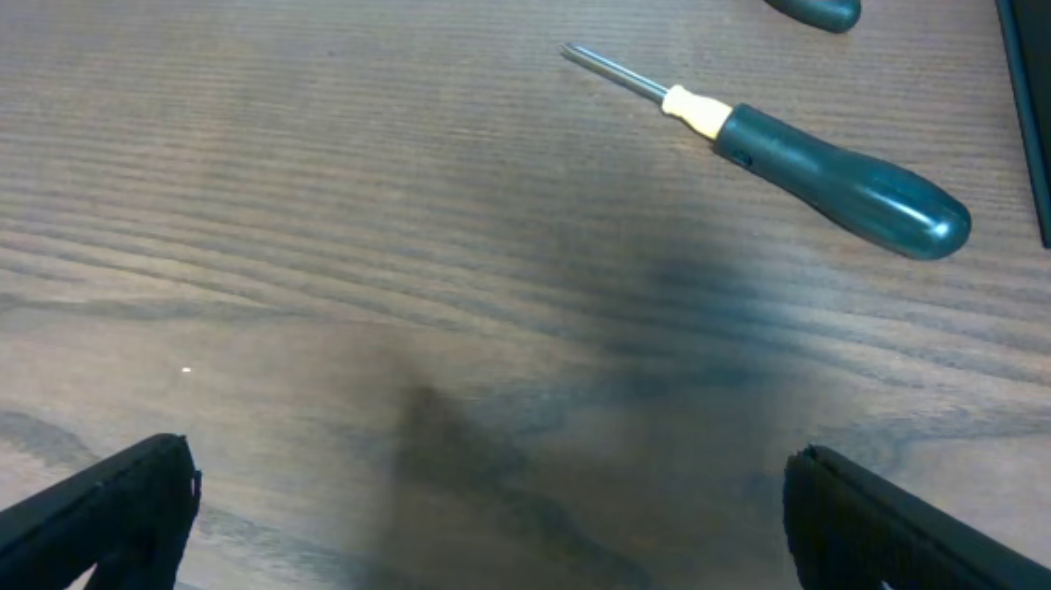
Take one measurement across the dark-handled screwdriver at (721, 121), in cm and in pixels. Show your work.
Actual size ≈ 15.0 cm
Edges: (568, 45), (962, 242)
Apparent size = √((962 - 568)² + (242 - 45)²) = 441 px
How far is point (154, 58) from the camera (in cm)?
27.6
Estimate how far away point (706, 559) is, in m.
0.16
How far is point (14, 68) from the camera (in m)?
0.29
